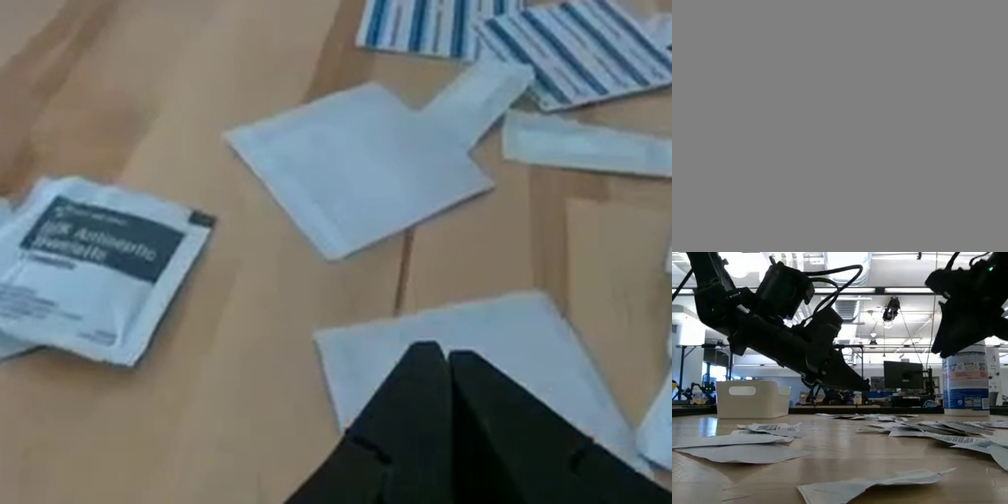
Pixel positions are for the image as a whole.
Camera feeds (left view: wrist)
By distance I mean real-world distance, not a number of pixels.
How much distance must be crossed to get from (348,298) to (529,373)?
4.9cm

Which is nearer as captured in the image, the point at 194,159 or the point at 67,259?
the point at 67,259

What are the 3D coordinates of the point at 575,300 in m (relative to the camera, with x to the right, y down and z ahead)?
(0.063, 0.013, 0.190)

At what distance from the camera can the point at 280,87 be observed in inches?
9.90

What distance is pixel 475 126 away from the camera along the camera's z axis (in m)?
0.24

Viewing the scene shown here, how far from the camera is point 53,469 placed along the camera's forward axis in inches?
6.14

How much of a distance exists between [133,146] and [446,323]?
11.1cm

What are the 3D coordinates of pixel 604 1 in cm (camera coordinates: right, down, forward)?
(11.1, -10.4, 29.5)

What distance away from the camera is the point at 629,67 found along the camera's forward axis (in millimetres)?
265

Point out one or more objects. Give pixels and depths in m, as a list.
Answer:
- plain white packet (509, 323): 0.185 m

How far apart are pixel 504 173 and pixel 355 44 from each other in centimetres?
8.4

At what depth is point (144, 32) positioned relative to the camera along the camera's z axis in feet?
0.89

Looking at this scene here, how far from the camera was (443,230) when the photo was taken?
0.21 metres

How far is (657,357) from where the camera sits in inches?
6.99

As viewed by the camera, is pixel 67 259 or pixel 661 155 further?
pixel 661 155

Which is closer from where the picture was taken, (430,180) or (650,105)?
(430,180)

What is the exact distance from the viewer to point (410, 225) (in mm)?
207

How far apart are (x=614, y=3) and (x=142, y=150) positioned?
0.20 metres
